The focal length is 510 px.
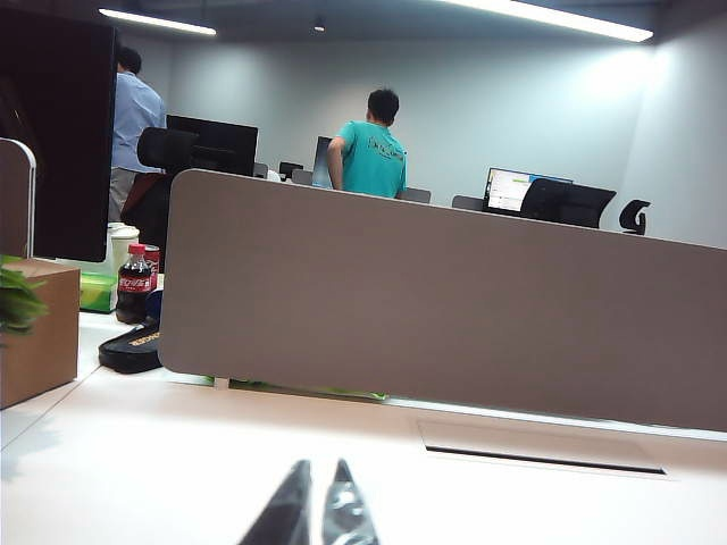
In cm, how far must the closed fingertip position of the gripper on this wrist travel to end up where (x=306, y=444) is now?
64.1

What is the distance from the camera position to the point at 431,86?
4728mm

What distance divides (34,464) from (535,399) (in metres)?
0.707

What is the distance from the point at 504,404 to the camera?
85.9cm

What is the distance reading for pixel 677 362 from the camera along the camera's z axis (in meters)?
0.859

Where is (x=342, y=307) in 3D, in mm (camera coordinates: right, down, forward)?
(-48, 52, 808)

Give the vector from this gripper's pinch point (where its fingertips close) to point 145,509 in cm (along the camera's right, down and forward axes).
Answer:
(-22.4, 20.4, 43.6)

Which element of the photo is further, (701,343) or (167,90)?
(167,90)

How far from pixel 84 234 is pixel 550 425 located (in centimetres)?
92.4

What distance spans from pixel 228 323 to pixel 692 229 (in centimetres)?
387.8

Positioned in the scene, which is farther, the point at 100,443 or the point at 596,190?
the point at 596,190

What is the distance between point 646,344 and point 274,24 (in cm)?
498.0

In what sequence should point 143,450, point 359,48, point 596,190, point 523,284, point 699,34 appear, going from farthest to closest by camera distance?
point 359,48
point 699,34
point 596,190
point 523,284
point 143,450

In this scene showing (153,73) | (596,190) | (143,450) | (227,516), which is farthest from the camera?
(153,73)

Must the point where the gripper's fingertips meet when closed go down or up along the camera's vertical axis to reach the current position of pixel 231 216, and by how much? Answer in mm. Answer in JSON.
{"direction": "up", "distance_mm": 124}

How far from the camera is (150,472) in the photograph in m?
0.591

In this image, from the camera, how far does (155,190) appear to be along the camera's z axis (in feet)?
6.712

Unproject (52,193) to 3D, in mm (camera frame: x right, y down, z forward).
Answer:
(-603, -151, 976)

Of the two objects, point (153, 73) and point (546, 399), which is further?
point (153, 73)

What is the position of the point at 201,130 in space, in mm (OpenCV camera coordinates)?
(-1236, -1037, 3727)

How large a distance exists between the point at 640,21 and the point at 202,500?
498.7cm

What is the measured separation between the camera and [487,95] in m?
4.644

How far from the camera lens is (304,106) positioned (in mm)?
4995

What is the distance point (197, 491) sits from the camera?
0.570 metres

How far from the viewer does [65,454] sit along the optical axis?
601 mm

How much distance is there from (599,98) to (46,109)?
4.516 meters

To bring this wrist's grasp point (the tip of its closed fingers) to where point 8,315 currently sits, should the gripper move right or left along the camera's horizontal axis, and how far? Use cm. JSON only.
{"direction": "left", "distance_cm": 35.7}
